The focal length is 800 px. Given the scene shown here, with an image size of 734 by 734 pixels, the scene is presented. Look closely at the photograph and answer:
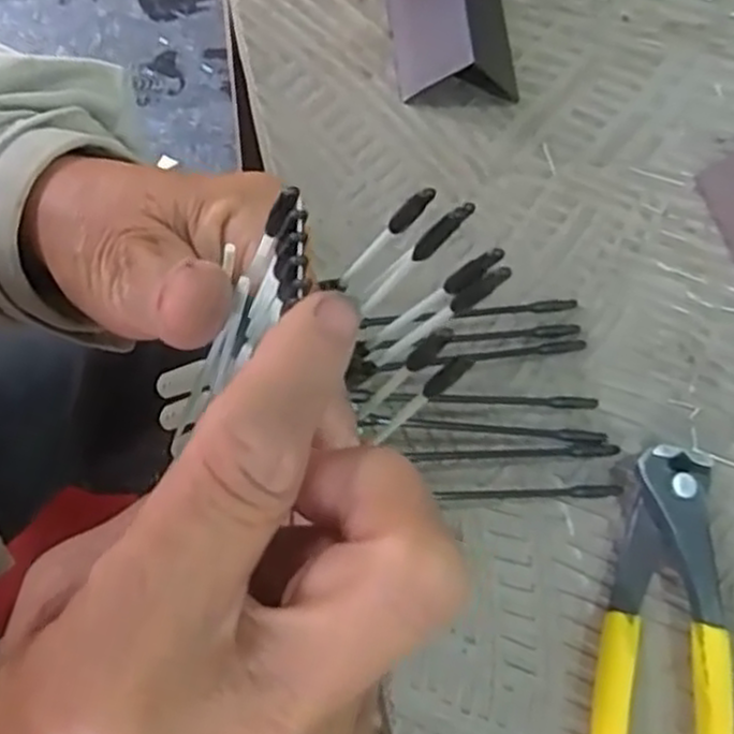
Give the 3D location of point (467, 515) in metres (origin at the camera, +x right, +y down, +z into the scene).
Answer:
(0.036, 0.054, 0.288)

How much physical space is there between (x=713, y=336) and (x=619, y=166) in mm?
81

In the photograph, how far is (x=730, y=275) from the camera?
33.7cm

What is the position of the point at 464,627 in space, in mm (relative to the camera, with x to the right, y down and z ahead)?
(33, 91, 275)

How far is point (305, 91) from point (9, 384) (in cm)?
26.0

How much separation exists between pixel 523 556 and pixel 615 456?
53mm

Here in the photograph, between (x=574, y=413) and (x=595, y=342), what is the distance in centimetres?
3.2

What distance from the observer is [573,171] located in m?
0.34

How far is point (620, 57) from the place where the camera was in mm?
368

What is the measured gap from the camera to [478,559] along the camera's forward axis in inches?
11.18

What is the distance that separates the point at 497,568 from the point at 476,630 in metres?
0.02

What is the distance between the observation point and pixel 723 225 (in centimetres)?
34.4

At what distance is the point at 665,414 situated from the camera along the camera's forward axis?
0.31 m

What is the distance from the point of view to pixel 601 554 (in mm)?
292

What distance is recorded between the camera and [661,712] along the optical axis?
27.6cm

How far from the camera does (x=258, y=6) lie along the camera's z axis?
0.35m

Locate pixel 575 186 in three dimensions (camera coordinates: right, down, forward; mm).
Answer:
(86, -74, 342)
